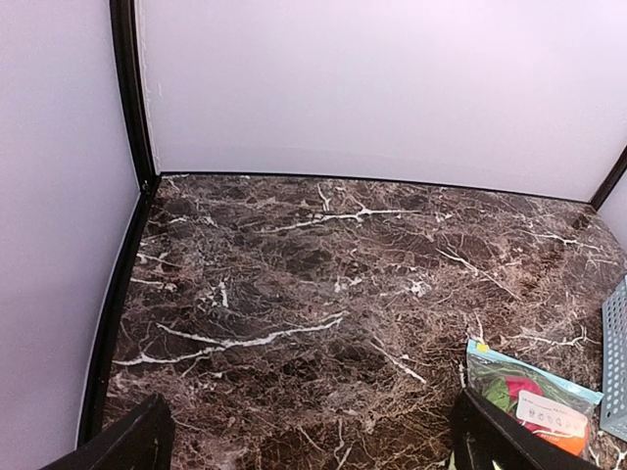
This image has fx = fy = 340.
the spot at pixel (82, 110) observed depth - 13.2 inches
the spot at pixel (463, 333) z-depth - 16.1 inches
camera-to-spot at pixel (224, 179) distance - 22.4 inches
